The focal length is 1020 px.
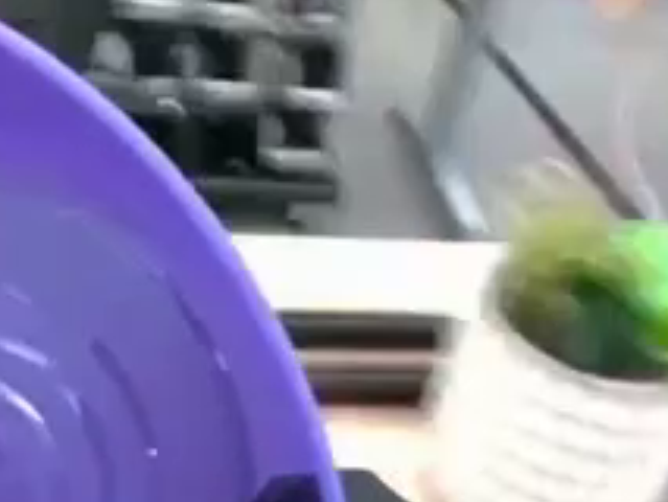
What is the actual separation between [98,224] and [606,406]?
1.284ft

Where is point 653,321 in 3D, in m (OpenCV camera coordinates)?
(0.145, 0.034, 0.487)

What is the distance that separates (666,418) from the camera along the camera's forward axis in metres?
0.480

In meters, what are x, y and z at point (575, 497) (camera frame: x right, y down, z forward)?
(0.113, 0.118, 0.492)

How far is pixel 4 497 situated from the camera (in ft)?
0.412

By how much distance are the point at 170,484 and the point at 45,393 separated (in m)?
0.020

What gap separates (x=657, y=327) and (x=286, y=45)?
1897 mm

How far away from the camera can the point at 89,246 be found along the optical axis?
0.123 metres

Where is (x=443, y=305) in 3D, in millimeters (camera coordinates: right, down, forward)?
(72, 39, 712)

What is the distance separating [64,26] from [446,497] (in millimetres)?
309

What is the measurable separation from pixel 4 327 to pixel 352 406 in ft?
1.630

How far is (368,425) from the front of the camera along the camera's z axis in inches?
23.68

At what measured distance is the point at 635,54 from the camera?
3.620m

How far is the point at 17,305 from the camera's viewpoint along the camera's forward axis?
12.5cm

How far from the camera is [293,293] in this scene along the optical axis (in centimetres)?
68.9

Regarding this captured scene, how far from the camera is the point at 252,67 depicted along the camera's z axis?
231.5 centimetres

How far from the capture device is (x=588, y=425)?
477 mm

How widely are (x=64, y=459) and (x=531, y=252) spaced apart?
39.5 cm
